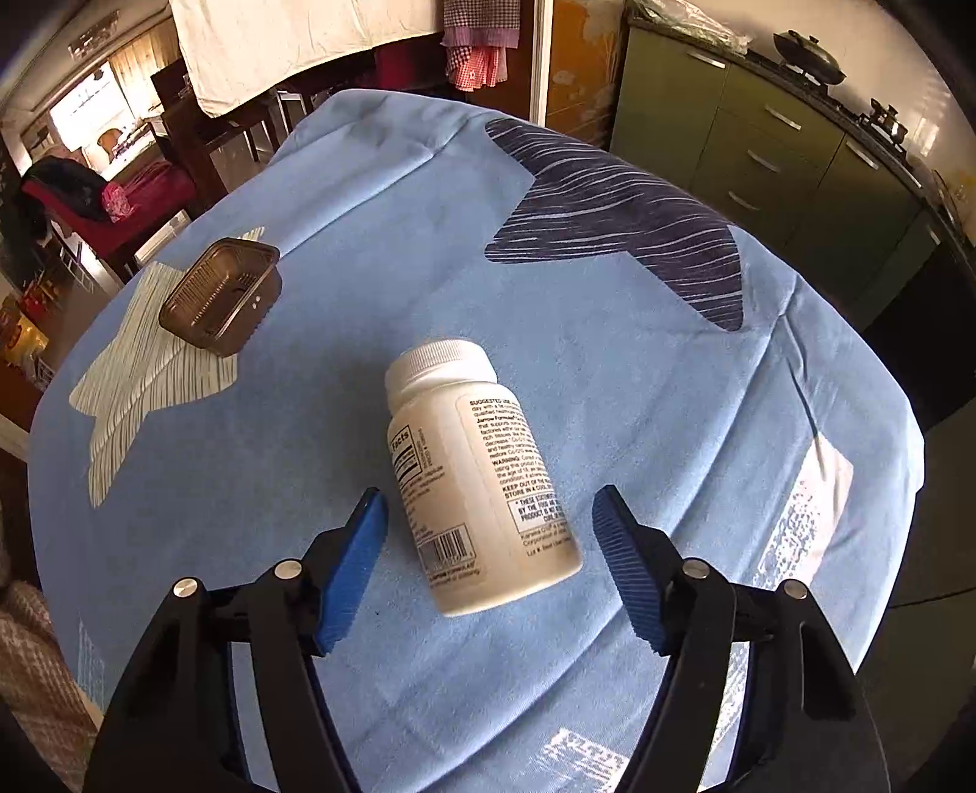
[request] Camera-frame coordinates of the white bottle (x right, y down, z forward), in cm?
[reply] [-0.1, 2.1, 9.7]
